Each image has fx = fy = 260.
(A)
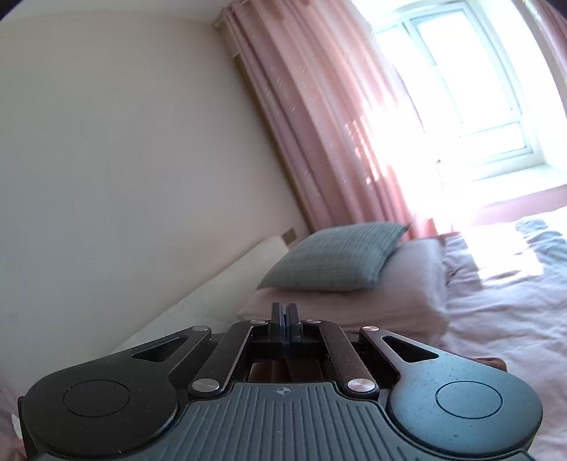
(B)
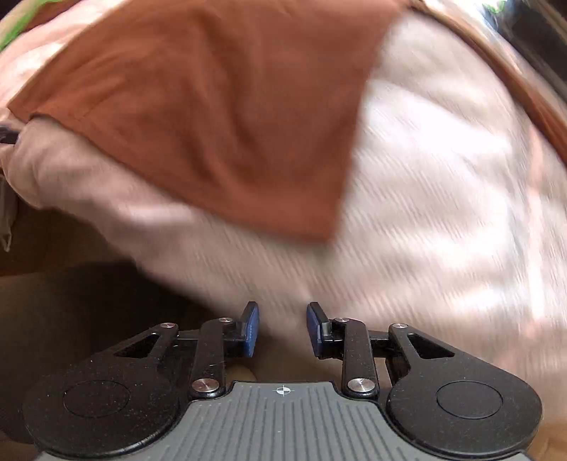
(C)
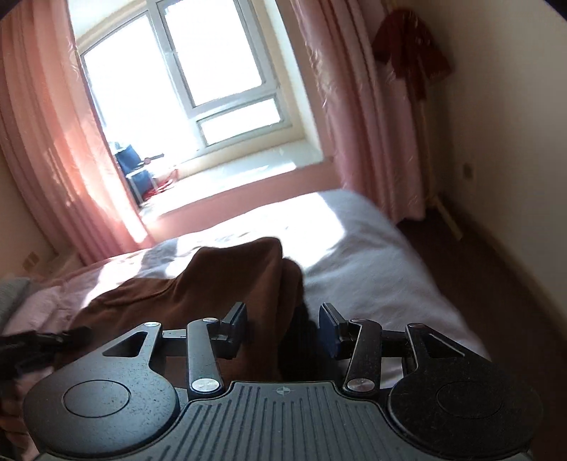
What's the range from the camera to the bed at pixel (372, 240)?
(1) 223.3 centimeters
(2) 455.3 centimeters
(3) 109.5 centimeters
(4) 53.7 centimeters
(4)
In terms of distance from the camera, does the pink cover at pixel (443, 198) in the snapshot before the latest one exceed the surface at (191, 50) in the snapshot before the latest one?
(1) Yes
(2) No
(2)
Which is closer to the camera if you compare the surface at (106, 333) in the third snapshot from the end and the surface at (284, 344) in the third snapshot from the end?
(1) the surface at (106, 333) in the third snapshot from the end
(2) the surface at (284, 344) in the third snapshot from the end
(2)
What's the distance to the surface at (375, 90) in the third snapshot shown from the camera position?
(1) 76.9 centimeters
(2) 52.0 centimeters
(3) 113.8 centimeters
(3)
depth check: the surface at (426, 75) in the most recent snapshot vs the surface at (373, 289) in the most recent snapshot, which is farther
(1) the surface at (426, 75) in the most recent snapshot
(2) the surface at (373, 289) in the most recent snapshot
(1)
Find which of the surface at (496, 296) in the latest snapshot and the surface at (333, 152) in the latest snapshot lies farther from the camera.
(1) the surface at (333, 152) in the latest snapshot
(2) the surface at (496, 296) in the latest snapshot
(1)
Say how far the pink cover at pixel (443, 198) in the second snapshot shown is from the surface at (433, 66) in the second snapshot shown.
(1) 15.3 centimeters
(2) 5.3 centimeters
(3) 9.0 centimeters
(1)
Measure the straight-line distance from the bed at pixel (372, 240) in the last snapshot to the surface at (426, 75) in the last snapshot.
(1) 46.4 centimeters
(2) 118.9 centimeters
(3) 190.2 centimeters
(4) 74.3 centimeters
(2)
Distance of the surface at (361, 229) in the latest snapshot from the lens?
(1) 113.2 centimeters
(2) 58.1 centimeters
(2)
